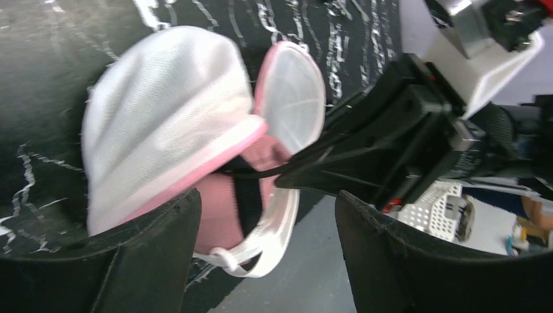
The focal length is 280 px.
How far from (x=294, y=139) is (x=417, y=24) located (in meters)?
0.476

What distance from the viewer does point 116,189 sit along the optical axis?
0.568 ft

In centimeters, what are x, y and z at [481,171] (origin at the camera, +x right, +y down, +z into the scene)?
(15.0, 0.9, 19.9)

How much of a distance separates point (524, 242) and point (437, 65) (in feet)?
11.708

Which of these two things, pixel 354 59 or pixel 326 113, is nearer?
pixel 326 113

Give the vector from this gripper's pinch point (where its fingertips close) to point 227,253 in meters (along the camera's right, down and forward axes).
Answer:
(-0.028, 0.048, 0.046)

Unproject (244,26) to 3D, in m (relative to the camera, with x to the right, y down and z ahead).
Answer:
(-0.029, -0.143, 0.302)

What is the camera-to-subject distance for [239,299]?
35.8 cm

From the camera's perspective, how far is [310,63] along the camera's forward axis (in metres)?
0.345

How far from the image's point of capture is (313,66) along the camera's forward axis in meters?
0.351

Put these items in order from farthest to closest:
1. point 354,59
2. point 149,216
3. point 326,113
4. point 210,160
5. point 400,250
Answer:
1. point 354,59
2. point 326,113
3. point 210,160
4. point 149,216
5. point 400,250

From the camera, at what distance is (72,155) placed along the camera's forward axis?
208mm

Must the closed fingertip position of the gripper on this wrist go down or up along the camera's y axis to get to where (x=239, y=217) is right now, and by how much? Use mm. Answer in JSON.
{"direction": "down", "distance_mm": 24}

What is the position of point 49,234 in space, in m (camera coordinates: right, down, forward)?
(-0.164, 0.055, 0.205)

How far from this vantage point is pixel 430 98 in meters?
0.159

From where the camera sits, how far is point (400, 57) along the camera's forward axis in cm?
19.1

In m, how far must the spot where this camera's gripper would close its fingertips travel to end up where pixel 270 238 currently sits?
0.076

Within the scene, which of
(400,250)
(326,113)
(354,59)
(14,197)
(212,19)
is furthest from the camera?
(354,59)

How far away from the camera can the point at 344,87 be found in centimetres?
46.5

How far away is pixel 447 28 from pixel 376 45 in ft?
1.315

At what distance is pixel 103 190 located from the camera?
6.93 inches

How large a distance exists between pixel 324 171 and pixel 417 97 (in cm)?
8.1

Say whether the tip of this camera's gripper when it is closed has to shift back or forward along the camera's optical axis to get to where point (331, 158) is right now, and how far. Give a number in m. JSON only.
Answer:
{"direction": "forward", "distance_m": 0.050}

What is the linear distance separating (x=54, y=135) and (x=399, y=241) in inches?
8.99

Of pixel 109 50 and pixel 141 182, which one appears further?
pixel 109 50

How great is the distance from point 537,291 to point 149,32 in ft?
0.887

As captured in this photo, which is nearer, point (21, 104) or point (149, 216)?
point (149, 216)
